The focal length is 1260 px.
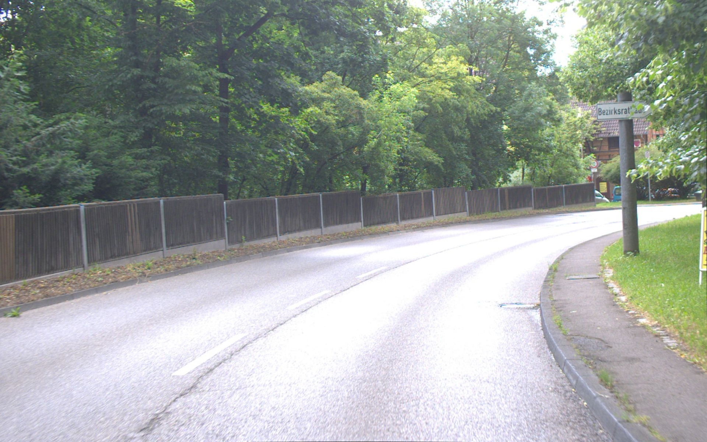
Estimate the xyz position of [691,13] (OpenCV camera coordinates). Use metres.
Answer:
(2.68, -1.58, 9.91)

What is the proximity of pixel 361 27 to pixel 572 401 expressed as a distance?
23.8 m

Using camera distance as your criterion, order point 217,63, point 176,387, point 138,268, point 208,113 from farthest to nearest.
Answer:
point 217,63
point 208,113
point 138,268
point 176,387

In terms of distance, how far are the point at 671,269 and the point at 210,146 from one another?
495 inches

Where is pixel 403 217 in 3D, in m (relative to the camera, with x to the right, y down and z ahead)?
(1.77, 0.04, 42.39)

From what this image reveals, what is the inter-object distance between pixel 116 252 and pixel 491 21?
142 feet

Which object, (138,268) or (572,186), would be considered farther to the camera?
(572,186)

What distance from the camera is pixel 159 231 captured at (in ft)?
75.6

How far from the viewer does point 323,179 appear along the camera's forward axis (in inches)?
1534

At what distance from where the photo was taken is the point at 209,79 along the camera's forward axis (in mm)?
27338

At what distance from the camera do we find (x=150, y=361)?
11502mm

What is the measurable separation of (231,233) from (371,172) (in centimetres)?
1565

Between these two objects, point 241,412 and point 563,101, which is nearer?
point 241,412

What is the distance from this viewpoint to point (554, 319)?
1502 cm

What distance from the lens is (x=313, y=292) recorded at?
19.2 m

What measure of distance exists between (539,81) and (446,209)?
417 inches

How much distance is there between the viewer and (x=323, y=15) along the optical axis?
3194 centimetres

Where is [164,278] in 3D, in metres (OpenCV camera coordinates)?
(-3.18, 1.04, 21.52)

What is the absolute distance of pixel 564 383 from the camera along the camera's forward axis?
1045 cm

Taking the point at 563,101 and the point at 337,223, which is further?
the point at 563,101

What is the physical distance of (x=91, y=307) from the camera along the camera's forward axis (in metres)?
17.0

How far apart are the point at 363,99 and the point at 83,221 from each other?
19340 millimetres

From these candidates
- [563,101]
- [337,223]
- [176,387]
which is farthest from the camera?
[563,101]
